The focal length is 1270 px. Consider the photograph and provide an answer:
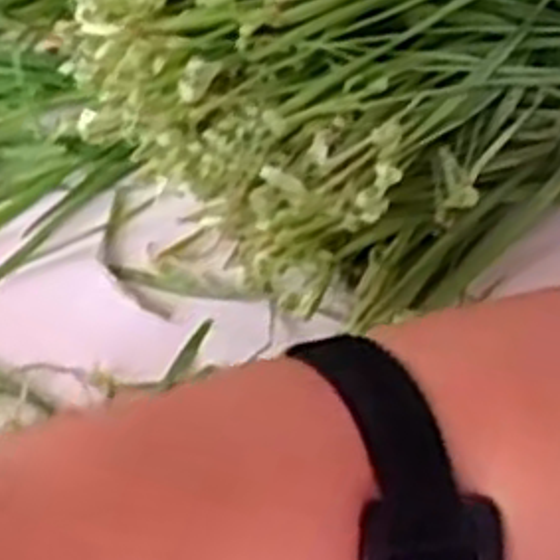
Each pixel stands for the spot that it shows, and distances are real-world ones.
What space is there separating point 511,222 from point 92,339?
169 millimetres

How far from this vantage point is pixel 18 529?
0.251m

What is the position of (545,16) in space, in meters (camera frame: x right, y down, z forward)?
(0.110, -0.109, 0.513)

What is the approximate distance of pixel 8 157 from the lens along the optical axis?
570 millimetres

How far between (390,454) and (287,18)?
202 millimetres

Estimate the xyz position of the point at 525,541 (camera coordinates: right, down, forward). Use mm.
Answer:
(60, 64, 315)

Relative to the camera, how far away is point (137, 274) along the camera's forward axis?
20.33 inches

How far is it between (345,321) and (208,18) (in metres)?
0.125

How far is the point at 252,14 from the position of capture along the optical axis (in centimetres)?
45.5

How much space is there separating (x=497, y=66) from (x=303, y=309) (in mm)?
126

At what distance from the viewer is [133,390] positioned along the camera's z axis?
473mm

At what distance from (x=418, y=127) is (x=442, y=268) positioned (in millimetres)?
58

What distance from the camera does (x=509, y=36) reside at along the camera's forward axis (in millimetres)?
508

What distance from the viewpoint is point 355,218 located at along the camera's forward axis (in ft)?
1.478

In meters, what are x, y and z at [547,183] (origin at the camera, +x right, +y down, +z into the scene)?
(0.107, -0.039, 0.503)

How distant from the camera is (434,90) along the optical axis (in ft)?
1.565

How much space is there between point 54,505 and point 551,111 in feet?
1.009

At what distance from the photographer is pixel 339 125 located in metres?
0.467
